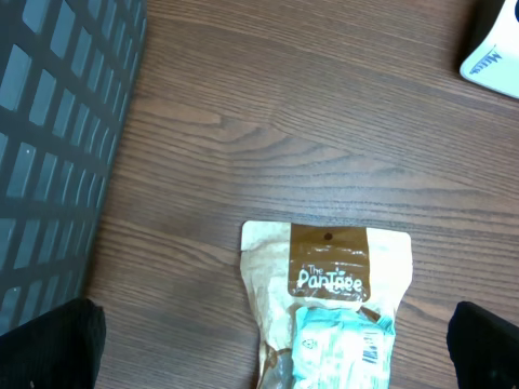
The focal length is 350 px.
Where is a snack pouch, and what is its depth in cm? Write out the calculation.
Position in the image: (327, 275)
Edges: (250, 305), (398, 305)
Span in pixels = 398 − 250 = 148 px
Actual span ≈ 12.9 cm
Distance = focal length × actual span ÷ span in pixels = 350 × 12.9 ÷ 148 = 30.5 cm
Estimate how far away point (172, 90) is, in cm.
34.4
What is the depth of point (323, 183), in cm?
34.2
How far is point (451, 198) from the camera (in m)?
0.347
